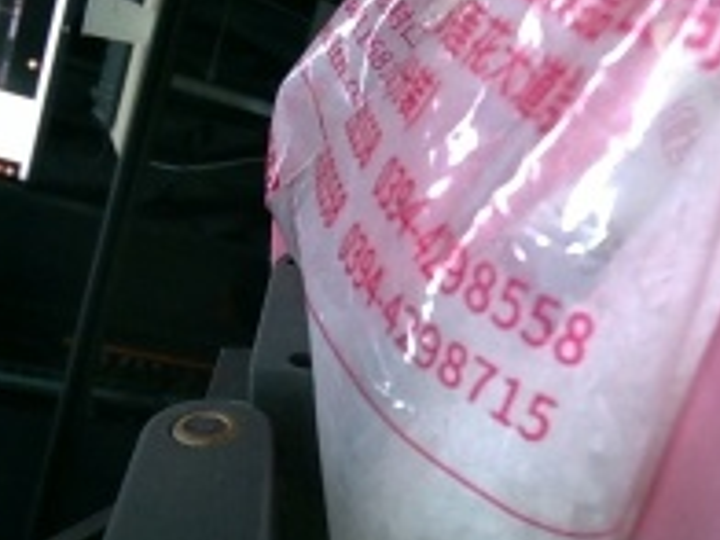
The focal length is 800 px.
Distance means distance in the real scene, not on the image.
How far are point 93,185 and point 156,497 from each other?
74.21 inches

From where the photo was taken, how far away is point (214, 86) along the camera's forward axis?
5.358 feet

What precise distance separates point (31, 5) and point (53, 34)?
0.252ft

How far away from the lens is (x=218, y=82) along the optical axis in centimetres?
165.4

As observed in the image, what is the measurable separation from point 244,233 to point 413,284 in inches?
82.69

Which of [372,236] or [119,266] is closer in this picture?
[372,236]

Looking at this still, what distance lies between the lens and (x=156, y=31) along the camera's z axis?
1180 mm

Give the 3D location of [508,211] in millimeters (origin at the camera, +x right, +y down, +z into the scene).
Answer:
(12, -5, 63)

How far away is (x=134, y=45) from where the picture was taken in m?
1.370

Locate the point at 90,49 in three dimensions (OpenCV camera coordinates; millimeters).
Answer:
(-595, -484, 1784)

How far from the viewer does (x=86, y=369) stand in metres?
1.181

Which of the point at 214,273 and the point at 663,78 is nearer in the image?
the point at 663,78

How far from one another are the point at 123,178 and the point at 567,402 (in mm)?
1188

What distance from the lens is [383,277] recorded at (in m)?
0.074

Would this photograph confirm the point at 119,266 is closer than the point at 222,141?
Yes

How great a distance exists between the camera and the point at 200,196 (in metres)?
2.046

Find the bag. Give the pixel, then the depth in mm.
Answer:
(505, 325), 62 mm

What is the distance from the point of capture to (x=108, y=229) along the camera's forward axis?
1178mm
